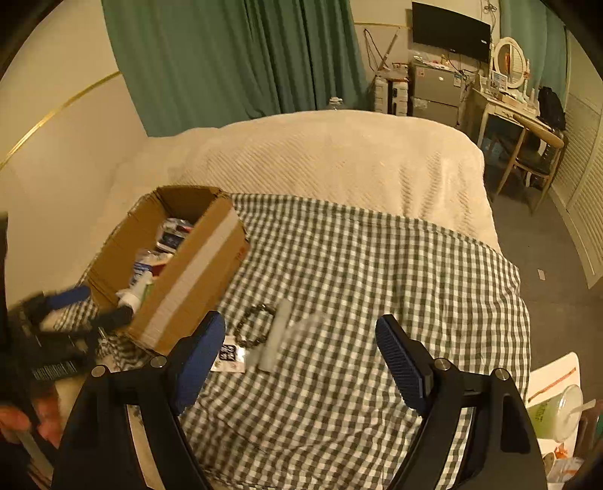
Would you say the spot at pixel 431,180 sits under 940 millimetres away from the camera?
Yes
Quick one: depth of the spot at pixel 331,251? Reply in plain English.
I'd estimate 432 millimetres.
What's the depth of the box at 196,279 in this frame? Reply in plain English.
It's about 325 millimetres away.
